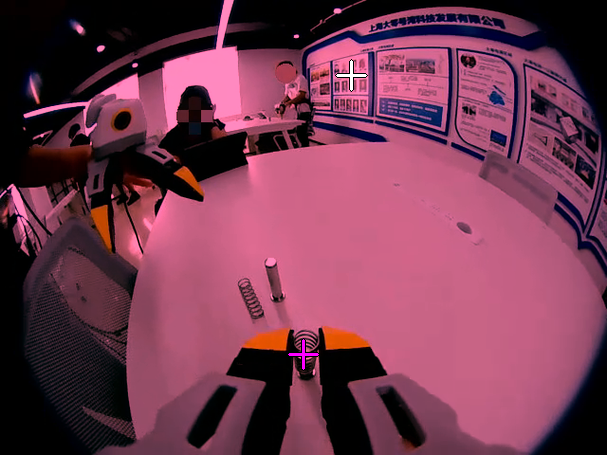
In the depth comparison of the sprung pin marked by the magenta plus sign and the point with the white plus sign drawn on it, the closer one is the sprung pin marked by the magenta plus sign.
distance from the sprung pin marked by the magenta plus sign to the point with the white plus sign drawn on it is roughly 3.65 meters
